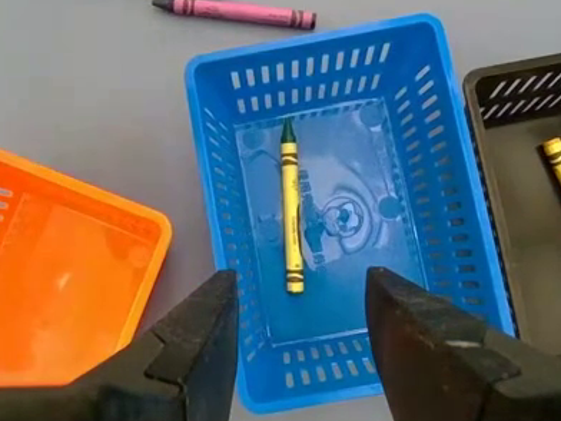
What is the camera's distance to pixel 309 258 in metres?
0.248

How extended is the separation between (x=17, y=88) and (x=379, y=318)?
253 millimetres

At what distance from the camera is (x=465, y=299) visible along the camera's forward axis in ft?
0.706

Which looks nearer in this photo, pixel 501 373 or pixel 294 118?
pixel 501 373

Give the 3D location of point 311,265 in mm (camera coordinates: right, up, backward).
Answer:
(16, -29, -247)

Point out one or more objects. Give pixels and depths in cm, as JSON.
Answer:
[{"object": "blue tray", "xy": [451, 189], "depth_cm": 21.3}]

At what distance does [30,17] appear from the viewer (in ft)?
0.869

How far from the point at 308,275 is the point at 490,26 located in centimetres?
16.9

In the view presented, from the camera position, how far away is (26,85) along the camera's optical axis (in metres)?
0.260

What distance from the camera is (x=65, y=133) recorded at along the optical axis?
0.843ft

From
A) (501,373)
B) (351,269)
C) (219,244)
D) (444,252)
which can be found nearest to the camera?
(501,373)

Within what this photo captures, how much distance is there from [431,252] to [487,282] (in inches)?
1.77

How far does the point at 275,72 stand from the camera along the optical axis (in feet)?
0.719

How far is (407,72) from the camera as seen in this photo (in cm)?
23.0

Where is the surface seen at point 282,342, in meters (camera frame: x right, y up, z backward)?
(0.001, -0.069, -0.242)

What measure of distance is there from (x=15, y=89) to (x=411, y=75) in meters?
0.216

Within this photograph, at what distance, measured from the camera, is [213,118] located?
22.0 centimetres

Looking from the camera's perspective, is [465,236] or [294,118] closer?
[465,236]
